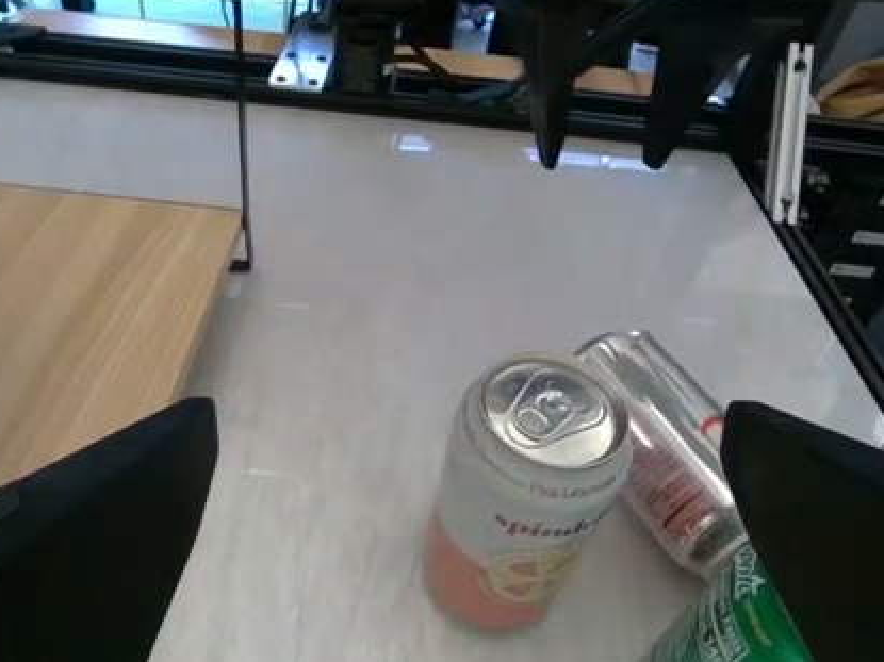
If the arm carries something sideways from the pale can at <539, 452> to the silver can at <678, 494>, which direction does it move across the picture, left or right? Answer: right
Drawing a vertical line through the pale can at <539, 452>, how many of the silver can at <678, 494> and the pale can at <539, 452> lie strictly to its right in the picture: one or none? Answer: one
